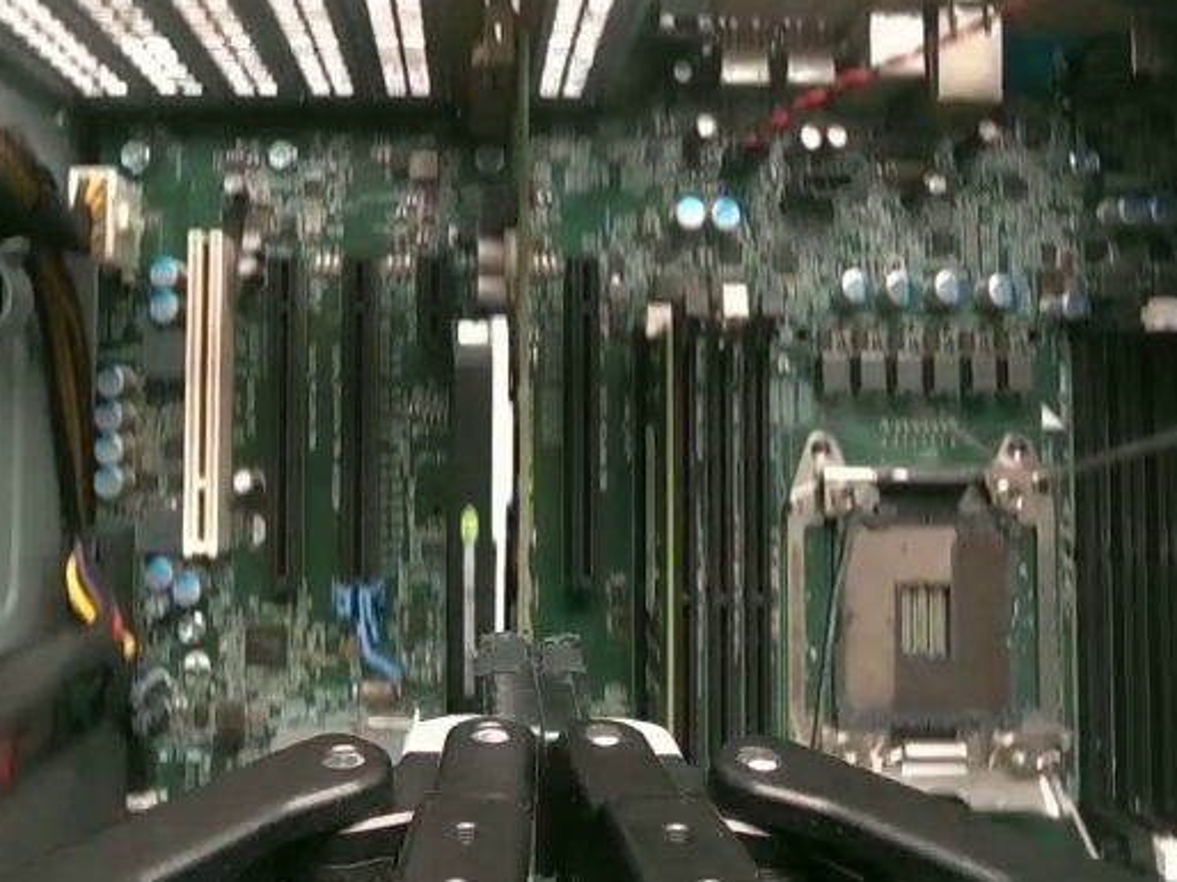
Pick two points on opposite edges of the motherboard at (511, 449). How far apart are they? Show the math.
True size ≈ 26.9 cm
Edge pixels: (104, 463), (1068, 432)
Size in pixels = √((1068 - 104)² + (463 - 432)²) = 964 px
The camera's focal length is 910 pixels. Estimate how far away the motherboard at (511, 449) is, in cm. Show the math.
Distance from the camera = focal length × true size / size in pixels = 910 × 26.9 / 964 = 25.4 cm
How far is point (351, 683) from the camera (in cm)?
24.8
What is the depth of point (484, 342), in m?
0.172
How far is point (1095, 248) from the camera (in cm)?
25.5
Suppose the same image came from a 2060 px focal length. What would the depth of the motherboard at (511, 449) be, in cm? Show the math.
Distance from the camera = focal length × true size / size in pixels = 2060 × 26.9 / 964 = 57.5 cm
